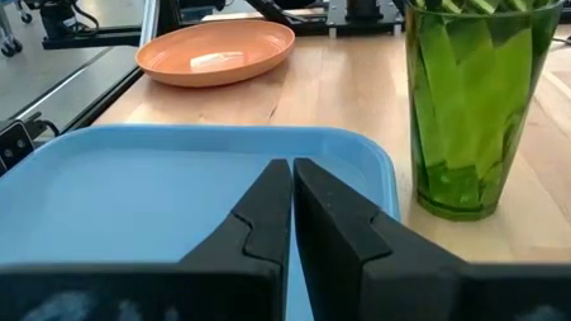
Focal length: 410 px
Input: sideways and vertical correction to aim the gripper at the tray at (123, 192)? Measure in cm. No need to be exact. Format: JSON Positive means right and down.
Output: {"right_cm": -13, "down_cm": 15}
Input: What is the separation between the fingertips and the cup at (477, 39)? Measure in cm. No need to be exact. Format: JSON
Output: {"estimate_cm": 19}
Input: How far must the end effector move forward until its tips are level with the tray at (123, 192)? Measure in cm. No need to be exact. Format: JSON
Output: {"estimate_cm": 24}
